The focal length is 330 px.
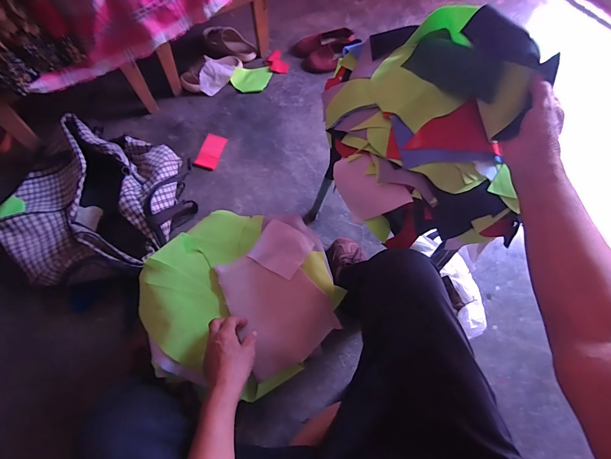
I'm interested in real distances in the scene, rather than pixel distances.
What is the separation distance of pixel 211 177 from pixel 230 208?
0.117 meters

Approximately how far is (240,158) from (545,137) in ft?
2.551

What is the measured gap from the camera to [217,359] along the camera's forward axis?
44.7 cm

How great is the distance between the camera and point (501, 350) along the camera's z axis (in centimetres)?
85.1

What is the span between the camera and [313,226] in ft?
3.091

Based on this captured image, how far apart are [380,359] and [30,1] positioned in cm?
90.6

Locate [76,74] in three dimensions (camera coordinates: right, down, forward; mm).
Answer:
(-549, -370, 771)

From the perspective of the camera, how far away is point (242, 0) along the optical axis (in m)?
0.963

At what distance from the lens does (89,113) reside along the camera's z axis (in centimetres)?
96.7

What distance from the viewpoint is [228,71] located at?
1.073 m

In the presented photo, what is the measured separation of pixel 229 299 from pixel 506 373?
0.709 meters

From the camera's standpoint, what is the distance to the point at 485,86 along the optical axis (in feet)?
1.467

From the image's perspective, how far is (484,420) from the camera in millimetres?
395

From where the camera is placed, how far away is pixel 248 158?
39.23 inches

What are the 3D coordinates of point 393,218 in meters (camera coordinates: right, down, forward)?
(0.129, -0.017, 0.501)

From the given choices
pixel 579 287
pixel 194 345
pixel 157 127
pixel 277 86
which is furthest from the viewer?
pixel 277 86

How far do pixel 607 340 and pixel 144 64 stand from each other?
1121mm

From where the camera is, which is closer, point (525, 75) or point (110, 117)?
point (525, 75)

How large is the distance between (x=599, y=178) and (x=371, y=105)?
170.2 centimetres

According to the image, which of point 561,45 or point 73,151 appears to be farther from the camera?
point 561,45

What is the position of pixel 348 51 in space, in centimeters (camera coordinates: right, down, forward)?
(7.6, -31.9, 59.2)

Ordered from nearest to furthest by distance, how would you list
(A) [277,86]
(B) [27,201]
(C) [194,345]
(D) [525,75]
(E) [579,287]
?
(E) [579,287] → (D) [525,75] → (C) [194,345] → (B) [27,201] → (A) [277,86]

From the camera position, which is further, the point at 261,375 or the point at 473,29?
the point at 261,375
